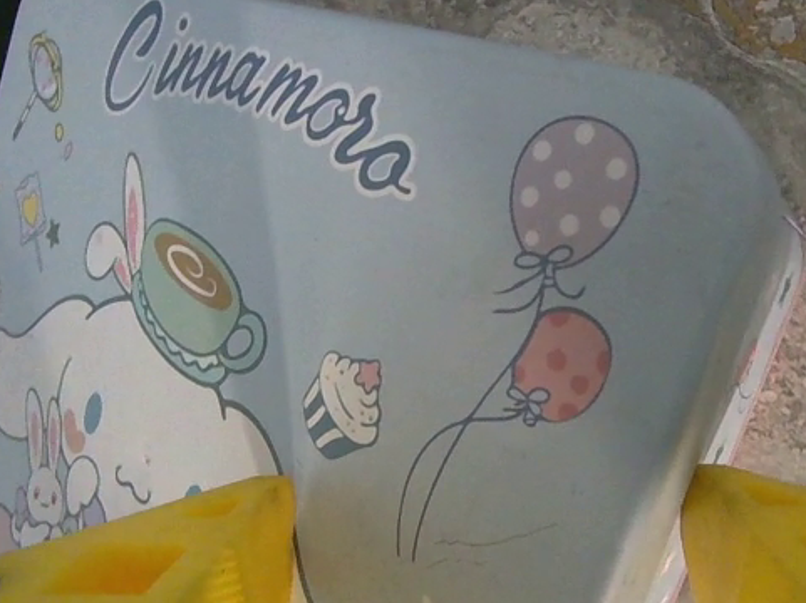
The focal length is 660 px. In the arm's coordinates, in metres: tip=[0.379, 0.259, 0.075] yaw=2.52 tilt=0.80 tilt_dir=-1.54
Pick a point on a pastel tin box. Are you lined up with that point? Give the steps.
Pastel tin box: pixel (463, 283)
Going straight down, the gripper lands at: (493, 502)
Offset right in the image ≈ 0.007 m (measured in the arm's xy plane; from this camera angle, the point appears left of the landing spot)
Offset up in the image ≈ 0.030 m
Image right, in the arm's axes = (cos(yaw), sin(yaw)) = (cos(2.52), sin(2.52)) = (-0.813, 0.582)
Image up, in the arm's axes = (-sin(yaw), cos(yaw)) = (-0.582, -0.813)
Move = offset right · image right + offset up · image up = 0.007 · (-0.813, 0.582) + 0.030 · (-0.582, -0.813) = (-0.023, -0.020) m
New position = tip + move = (0.379, 0.259) + (-0.023, -0.020) = (0.356, 0.239) m
Distance to move = √((-0.023)² + (-0.020)²) = 0.030 m
Lined up (within 0.02 m)? 0.030 ≥ 0.02, so no
